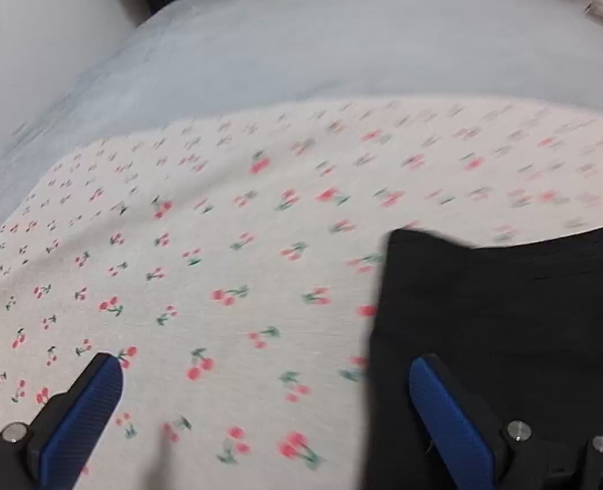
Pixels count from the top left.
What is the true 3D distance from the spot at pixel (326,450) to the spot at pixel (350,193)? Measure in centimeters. 15.3 centimeters
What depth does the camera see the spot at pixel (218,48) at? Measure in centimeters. 48.6 centimeters
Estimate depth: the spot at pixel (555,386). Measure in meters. 0.116 meters
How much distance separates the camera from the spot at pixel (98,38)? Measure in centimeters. 128.2 centimeters
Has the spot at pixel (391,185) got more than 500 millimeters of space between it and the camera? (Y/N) N
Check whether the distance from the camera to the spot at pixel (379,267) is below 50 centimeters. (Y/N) Y
